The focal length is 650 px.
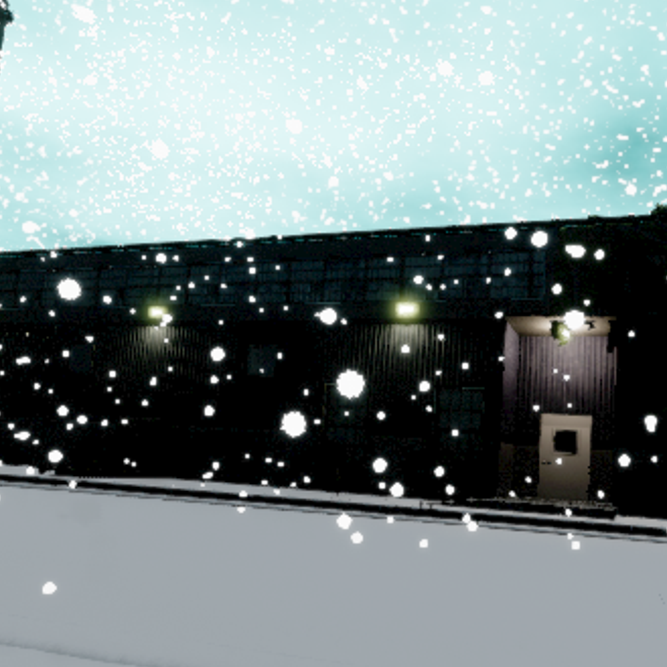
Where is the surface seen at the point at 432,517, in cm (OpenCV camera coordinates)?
(226, 417, 1403)

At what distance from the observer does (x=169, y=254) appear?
23.7 m

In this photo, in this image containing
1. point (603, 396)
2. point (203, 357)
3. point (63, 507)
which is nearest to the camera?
point (63, 507)

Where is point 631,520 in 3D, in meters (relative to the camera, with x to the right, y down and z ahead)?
(6.96, 4.38, 13.94)

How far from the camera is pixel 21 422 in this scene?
25202 millimetres

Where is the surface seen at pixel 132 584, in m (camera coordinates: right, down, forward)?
(-1.79, 2.33, 6.11)

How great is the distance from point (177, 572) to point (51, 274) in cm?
2169

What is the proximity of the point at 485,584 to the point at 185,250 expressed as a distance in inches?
738

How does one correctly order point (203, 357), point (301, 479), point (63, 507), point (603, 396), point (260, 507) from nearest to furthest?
point (63, 507) → point (260, 507) → point (603, 396) → point (301, 479) → point (203, 357)

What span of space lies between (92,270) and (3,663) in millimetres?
23691

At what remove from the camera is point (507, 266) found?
718 inches

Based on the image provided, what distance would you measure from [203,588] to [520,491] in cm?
1439

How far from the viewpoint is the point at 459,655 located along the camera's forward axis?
13.3 feet

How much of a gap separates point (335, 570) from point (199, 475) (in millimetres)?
14829

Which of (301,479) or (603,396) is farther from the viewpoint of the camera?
(301,479)

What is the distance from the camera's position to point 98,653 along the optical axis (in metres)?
3.11

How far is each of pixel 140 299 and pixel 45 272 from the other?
4.67m

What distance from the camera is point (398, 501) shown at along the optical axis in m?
16.2

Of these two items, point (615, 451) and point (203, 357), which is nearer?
point (615, 451)

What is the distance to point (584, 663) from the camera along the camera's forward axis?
154 inches

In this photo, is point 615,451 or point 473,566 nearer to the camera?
point 473,566

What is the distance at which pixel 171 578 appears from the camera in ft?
21.3

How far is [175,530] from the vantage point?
10391mm
